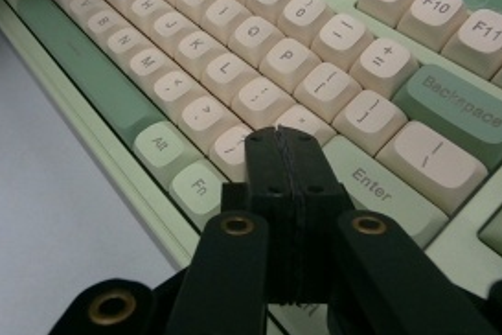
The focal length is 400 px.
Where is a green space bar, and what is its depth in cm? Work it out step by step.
Position in the image: (127, 111)
Edges: (70, 78), (101, 51)
Apparent size = √((101 - 70)² + (78 - 51)²) = 41 px
Real size ≈ 1.7 cm
Distance = focal length × real size / apparent size = 400 × 1.7 / 41 = 16.6 cm
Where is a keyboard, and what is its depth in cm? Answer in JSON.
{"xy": [201, 32], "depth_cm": 16.6}
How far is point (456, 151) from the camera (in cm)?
11.7
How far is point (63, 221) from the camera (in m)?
0.17
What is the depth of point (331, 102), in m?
0.14
